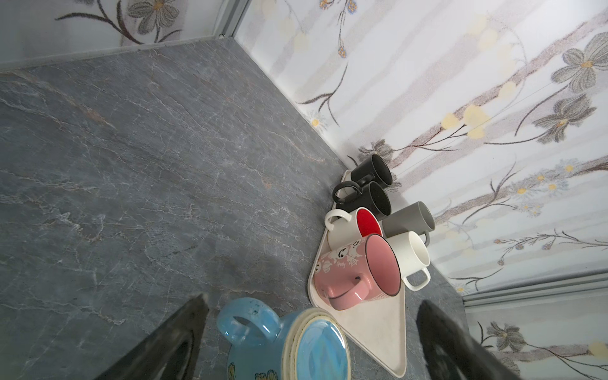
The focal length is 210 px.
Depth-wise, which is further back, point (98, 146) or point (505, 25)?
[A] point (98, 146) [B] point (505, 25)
[B]
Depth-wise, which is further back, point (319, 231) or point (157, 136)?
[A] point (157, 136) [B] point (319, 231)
[B]
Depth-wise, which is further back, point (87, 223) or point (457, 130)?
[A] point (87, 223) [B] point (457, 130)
[B]
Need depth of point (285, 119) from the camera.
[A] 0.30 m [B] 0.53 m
[B]
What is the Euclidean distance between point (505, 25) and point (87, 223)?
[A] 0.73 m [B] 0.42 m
[A]
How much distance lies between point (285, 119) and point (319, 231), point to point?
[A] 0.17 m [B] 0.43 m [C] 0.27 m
[C]
